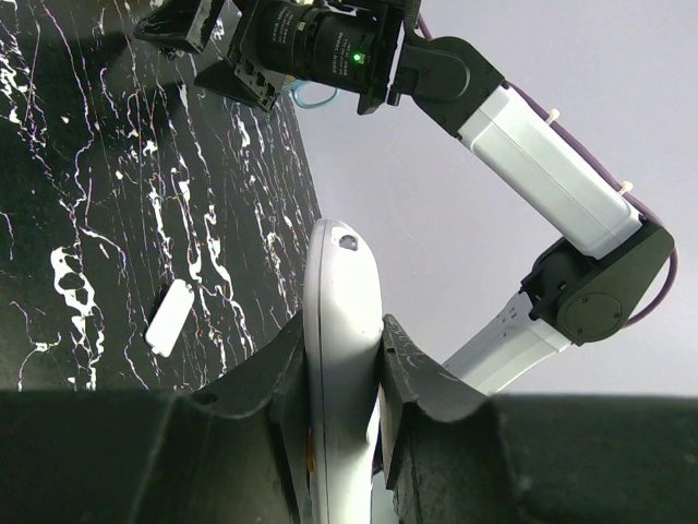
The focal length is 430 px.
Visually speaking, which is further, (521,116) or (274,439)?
(521,116)

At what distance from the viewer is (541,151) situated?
1.143 feet

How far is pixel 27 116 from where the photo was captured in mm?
250

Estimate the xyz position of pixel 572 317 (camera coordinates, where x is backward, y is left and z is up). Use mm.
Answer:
(-395, -207, -48)

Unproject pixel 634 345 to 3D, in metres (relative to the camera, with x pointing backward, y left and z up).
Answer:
(-0.763, -0.514, -0.144)

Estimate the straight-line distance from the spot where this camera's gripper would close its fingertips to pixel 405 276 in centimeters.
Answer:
69.3

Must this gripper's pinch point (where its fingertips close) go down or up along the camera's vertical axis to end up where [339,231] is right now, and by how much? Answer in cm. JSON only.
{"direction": "up", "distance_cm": 2.8}

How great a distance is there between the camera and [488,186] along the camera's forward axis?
790 millimetres

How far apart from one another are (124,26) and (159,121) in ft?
0.27

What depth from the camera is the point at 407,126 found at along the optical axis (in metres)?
0.81

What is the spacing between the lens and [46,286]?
0.776 feet

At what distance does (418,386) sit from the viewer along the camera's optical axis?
83 millimetres

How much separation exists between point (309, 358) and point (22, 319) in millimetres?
197

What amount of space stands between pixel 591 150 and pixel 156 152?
0.72 metres

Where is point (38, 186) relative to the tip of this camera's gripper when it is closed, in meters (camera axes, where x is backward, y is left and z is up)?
(-0.098, 0.181, 0.066)

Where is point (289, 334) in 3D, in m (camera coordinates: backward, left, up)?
(-0.118, 0.017, -0.019)

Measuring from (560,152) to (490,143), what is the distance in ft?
0.19

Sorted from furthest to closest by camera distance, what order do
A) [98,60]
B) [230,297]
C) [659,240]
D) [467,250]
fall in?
[467,250] > [230,297] > [659,240] > [98,60]

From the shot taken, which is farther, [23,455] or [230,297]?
[230,297]

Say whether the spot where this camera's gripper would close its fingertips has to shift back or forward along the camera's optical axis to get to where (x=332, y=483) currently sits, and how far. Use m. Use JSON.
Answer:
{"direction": "back", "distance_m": 0.036}

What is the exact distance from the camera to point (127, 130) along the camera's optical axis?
33.3 cm

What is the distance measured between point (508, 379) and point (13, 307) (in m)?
0.43

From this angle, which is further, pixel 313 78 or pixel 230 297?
pixel 230 297

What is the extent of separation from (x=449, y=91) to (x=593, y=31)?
0.61 m

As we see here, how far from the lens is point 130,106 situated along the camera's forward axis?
34.4cm

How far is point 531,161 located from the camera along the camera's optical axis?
35.3cm

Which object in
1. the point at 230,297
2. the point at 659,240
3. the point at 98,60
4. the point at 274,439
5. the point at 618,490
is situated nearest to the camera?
the point at 618,490
